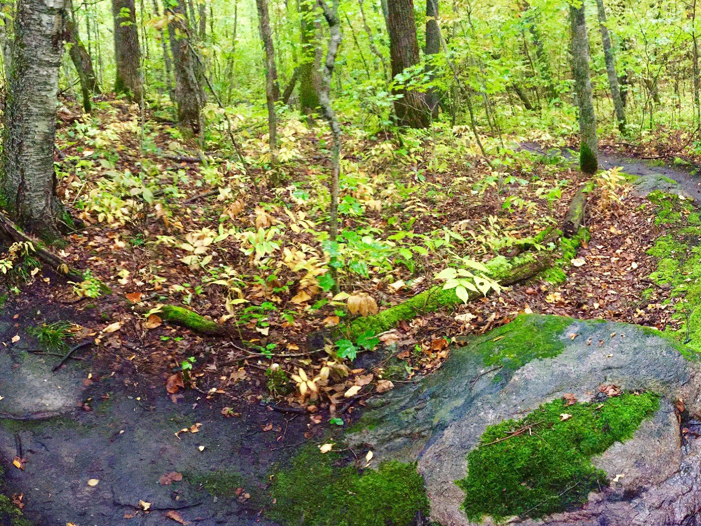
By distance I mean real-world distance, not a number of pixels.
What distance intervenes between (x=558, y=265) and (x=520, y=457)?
4.03 metres

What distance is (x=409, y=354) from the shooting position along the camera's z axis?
584 centimetres

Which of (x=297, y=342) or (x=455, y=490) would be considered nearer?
(x=455, y=490)

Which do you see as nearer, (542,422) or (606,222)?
(542,422)

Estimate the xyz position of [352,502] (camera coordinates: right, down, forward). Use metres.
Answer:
(0.02, 1.96, 4.33)

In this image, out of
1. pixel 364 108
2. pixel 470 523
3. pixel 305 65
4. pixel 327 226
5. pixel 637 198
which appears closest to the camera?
pixel 470 523

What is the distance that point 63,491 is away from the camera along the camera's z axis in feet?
13.9

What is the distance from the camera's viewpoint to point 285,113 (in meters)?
13.6

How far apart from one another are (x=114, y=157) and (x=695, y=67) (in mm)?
14838

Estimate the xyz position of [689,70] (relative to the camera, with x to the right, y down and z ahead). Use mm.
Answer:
(11339, -6437, 17364)

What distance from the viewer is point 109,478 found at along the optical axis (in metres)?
4.42

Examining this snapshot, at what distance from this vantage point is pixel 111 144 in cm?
985

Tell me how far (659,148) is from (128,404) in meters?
14.6

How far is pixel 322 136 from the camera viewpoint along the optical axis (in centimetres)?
1304

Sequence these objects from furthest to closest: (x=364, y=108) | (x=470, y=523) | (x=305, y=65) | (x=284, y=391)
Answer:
(x=305, y=65)
(x=364, y=108)
(x=284, y=391)
(x=470, y=523)

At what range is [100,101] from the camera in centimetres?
1290

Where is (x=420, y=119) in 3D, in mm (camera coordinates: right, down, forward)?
(1653, -3378, 12418)

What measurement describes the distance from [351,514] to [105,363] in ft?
9.72

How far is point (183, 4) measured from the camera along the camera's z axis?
11029 millimetres

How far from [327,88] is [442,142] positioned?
250 inches

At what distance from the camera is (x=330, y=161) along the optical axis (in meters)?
11.3

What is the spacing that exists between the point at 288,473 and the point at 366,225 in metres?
4.73

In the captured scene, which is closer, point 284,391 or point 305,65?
point 284,391
